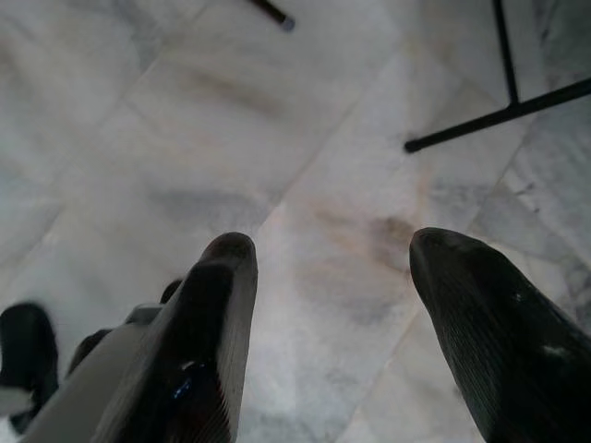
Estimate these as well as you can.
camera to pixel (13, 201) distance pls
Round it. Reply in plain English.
60 cm.
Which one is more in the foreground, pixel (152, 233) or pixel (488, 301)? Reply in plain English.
Pixel (488, 301).
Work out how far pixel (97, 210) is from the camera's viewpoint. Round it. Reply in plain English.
Roughly 62 cm from the viewpoint.
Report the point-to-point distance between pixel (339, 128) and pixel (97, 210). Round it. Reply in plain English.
Close to 45 cm.
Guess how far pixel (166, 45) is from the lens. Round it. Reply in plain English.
Approximately 67 cm.
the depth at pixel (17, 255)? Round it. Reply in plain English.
59 cm from the camera.
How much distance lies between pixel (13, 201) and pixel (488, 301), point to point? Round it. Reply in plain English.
I'd say 73 cm.
